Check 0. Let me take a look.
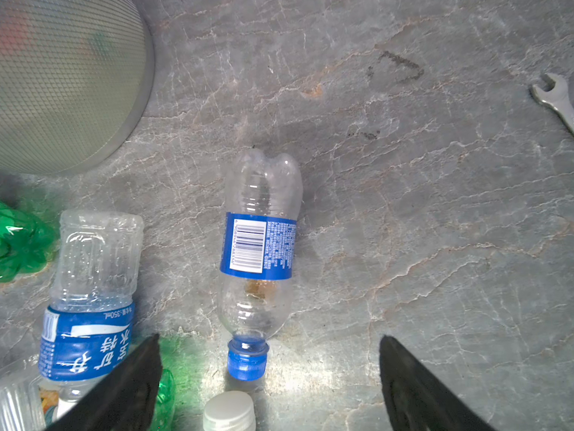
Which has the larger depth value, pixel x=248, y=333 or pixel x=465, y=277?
Pixel x=465, y=277 is deeper.
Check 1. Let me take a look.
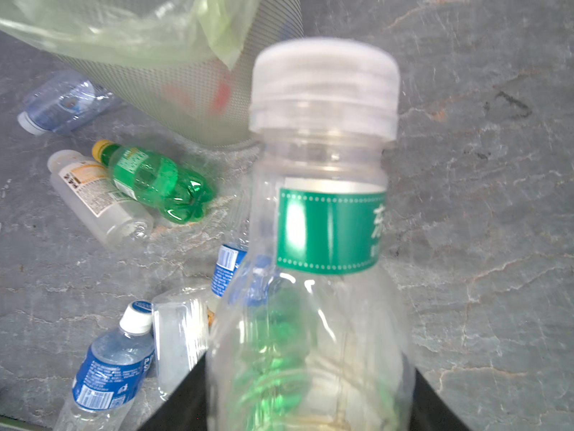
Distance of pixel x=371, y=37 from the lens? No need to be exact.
Pixel x=371, y=37 sits about 307 mm away.
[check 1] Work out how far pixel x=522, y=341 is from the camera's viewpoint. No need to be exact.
Roughly 232 mm.
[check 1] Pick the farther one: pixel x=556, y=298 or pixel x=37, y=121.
Pixel x=37, y=121, by depth.
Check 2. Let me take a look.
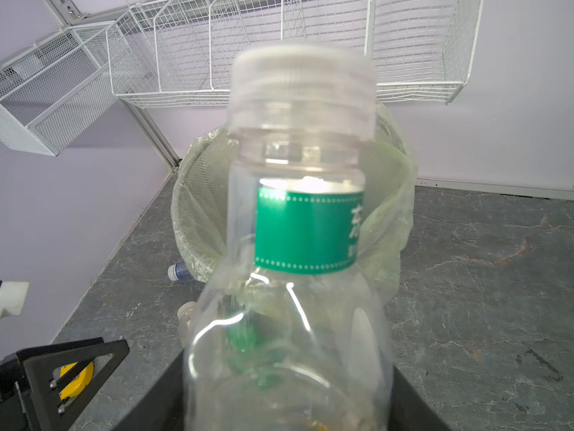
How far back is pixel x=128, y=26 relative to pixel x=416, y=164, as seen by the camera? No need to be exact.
by 265 mm
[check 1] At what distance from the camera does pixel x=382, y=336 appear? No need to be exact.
About 64 mm from the camera.
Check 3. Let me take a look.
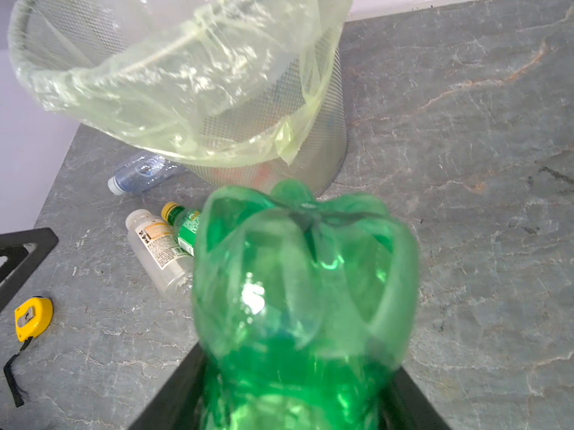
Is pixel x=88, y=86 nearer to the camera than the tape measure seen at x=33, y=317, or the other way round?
Pixel x=88, y=86 is in front.
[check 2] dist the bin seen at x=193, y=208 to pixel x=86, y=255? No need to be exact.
They're about 519 mm apart.
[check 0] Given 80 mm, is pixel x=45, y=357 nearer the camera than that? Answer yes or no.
No
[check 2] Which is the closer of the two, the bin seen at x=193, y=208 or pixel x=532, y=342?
The bin seen at x=193, y=208 is closer.
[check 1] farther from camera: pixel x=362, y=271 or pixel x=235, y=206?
I'd go with pixel x=235, y=206.
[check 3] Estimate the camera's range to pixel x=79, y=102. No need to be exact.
Pixel x=79, y=102 sits about 151 mm away.
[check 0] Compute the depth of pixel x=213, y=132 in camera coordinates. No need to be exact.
247 mm from the camera.
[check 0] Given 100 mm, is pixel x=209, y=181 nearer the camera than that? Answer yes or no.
No
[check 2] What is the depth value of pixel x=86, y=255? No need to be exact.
608 mm from the camera.
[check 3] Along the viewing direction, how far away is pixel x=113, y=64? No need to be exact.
Its depth is about 132 mm.
